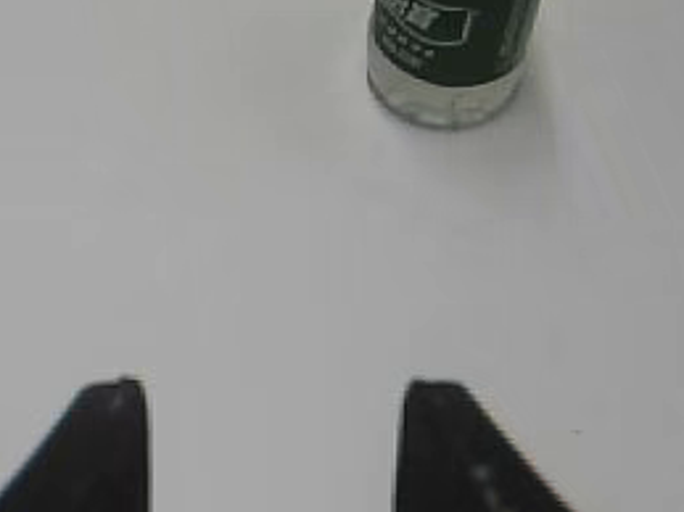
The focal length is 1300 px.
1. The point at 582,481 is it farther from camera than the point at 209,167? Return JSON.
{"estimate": false}
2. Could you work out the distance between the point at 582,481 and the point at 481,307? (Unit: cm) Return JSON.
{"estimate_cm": 7}
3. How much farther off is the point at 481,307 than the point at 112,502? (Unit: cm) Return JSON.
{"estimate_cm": 34}
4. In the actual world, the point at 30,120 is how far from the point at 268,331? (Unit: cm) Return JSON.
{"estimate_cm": 13}
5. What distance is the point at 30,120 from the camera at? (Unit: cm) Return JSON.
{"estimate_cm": 47}
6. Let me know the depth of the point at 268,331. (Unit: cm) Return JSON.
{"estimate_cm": 42}
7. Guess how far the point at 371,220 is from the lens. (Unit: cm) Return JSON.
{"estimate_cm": 45}
